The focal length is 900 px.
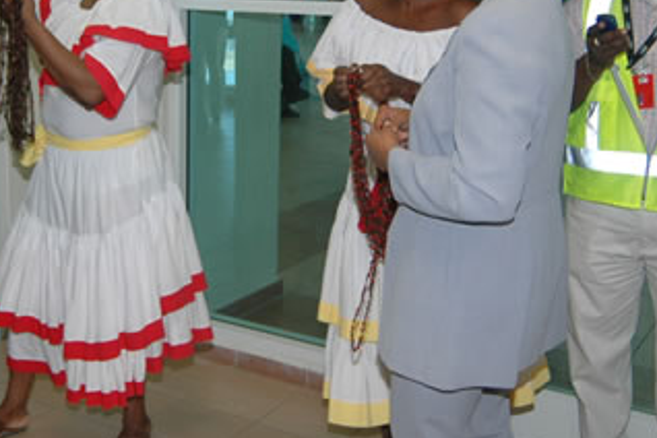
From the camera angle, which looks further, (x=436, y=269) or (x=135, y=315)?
(x=135, y=315)

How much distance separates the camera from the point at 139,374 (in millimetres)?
2958

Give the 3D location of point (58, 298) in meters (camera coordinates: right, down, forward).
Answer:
(-0.88, 0.26, 2.91)

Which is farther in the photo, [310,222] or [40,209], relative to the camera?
[310,222]

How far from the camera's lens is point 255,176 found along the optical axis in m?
3.88

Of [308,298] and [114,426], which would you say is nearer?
[114,426]

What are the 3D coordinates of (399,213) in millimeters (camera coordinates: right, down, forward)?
(152, -13, 1970)

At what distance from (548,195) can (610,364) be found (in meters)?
1.10

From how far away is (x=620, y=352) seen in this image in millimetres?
2813

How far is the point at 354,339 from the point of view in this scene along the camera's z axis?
271 cm

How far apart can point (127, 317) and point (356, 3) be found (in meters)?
1.23

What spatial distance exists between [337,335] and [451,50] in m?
1.25

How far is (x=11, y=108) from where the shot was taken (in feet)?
9.40

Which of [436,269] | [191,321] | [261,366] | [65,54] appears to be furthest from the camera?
[261,366]

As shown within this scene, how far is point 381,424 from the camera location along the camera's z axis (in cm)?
281

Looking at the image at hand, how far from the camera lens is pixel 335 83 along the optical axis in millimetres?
2548

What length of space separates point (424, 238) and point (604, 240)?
101cm

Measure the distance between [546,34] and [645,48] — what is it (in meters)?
0.95

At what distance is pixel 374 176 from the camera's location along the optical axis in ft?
8.27

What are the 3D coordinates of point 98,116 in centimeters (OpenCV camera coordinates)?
(-73, -32, 279)

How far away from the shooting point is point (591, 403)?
287 centimetres

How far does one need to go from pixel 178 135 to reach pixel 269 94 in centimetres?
44

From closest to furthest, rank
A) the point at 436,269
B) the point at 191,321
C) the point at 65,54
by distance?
1. the point at 436,269
2. the point at 65,54
3. the point at 191,321
